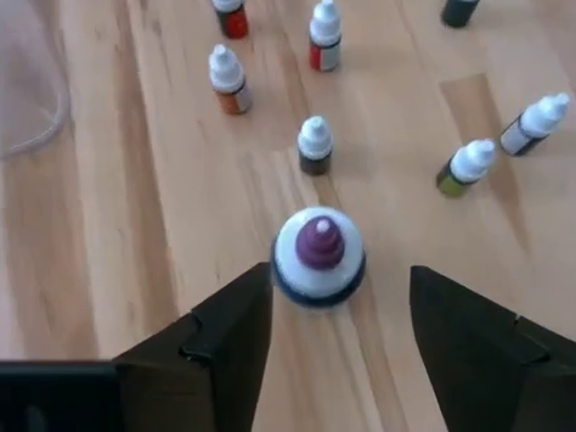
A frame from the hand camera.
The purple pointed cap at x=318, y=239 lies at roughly 11 cm from the camera.
